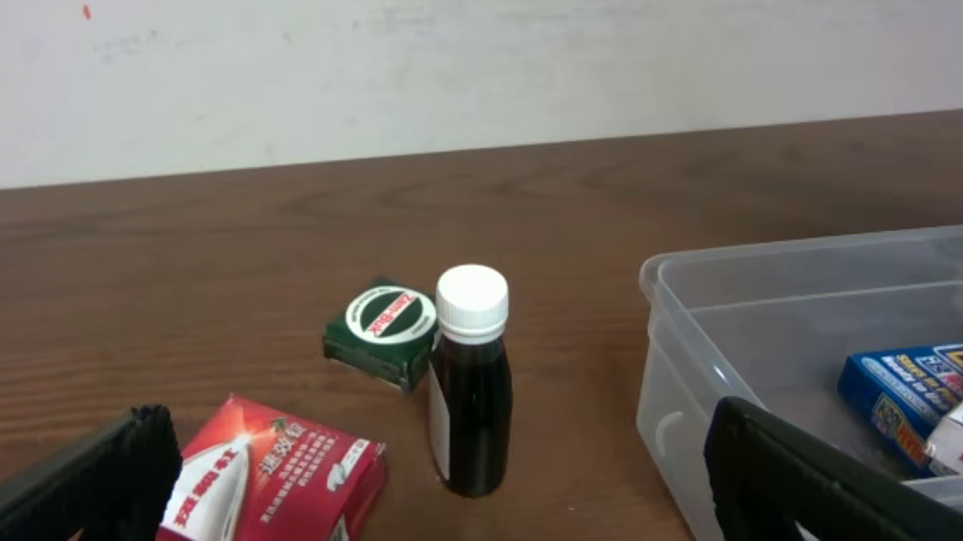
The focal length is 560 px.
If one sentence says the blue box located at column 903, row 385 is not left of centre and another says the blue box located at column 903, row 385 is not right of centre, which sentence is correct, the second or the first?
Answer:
The first
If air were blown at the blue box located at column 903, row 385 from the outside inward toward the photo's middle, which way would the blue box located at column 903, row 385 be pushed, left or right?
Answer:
Left
